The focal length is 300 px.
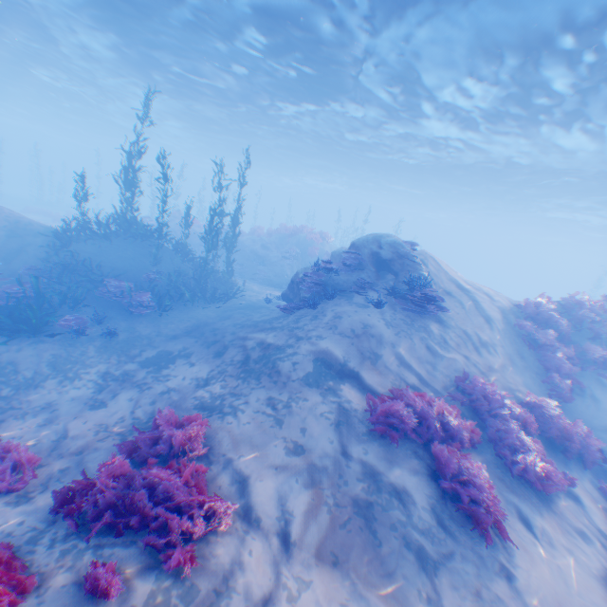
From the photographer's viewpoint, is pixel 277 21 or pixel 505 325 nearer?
pixel 505 325

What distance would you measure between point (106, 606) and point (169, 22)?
21416 millimetres

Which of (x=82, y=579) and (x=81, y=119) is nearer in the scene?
(x=82, y=579)

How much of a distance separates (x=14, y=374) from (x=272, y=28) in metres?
17.0

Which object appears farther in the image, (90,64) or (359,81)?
(90,64)

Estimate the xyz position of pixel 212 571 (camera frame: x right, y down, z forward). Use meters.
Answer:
(-1.16, 3.43, 3.89)

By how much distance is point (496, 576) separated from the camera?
4723 mm

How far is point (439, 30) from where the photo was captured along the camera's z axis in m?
11.8

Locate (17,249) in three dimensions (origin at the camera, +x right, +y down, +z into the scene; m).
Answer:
(-12.18, -2.28, 12.93)

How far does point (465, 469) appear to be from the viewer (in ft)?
18.4

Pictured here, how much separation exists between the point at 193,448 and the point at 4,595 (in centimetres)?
303

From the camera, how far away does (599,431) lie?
9.09m

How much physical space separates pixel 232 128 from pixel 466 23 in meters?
25.5

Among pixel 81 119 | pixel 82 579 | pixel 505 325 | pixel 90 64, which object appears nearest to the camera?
pixel 82 579

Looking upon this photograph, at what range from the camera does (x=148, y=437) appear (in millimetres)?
5965

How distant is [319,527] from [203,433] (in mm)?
3037

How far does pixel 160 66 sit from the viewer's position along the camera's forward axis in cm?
2044

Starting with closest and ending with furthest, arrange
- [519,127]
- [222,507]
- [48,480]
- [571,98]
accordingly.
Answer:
[222,507]
[48,480]
[571,98]
[519,127]

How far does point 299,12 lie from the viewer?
12469mm

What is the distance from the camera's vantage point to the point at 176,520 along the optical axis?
4129mm

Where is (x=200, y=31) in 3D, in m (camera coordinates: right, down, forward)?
(-5.20, -13.74, 15.34)

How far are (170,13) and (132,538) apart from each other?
2022 cm

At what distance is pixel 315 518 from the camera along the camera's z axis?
4938 mm
